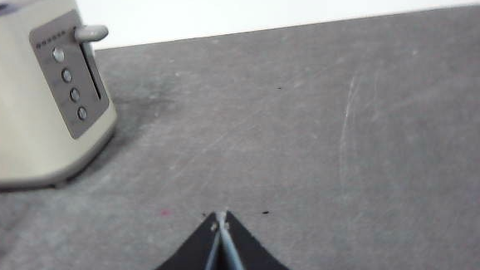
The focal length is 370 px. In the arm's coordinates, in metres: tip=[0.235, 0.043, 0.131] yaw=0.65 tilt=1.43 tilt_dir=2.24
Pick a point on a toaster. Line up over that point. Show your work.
Toaster: pixel (7, 110)
Going straight down, the gripper lands: below the image
Error right in the image ≈ -0.195 m
Error up in the image ≈ 0.215 m
Image right, in the arm's axes = (cos(yaw), sin(yaw)) = (cos(0.65), sin(0.65)) = (0.796, 0.605)
Image up, in the arm's axes = (-sin(yaw), cos(yaw)) = (-0.605, 0.796)
Move = error right · image right + error up · image up = -0.195 · (0.796, 0.605) + 0.215 · (-0.605, 0.796) = (-0.285, 0.053) m
Goal = tip + move = (0.235, 0.043) + (-0.285, 0.053) = (-0.050, 0.096) m
Distance to move = √((-0.285)² + 0.053²) = 0.290 m
Lined up to begin with (within 0.02 m)? 0.290 ≥ 0.02, so no
